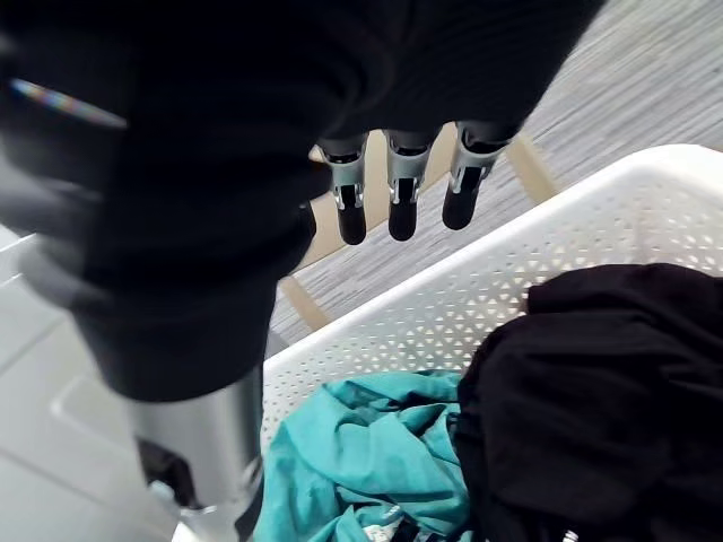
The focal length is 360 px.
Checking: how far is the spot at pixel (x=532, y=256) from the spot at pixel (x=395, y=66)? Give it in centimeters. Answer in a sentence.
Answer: The real-world distance between the spot at pixel (x=532, y=256) and the spot at pixel (x=395, y=66) is approximately 24.0 cm.
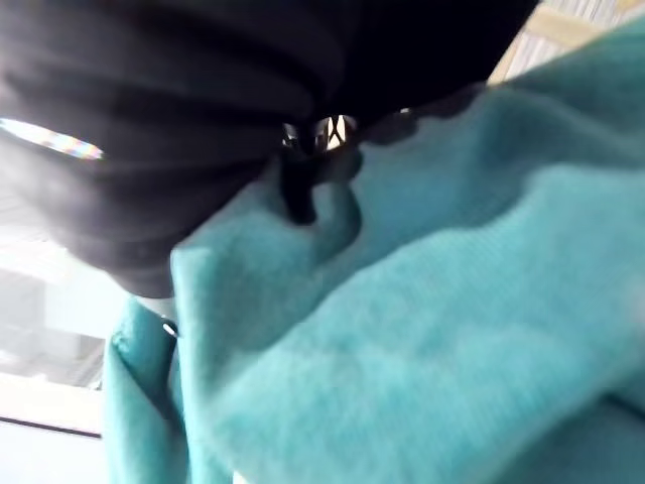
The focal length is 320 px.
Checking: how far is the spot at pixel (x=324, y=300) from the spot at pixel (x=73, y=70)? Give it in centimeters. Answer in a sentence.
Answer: The real-world distance between the spot at pixel (x=324, y=300) and the spot at pixel (x=73, y=70) is approximately 5.6 cm.
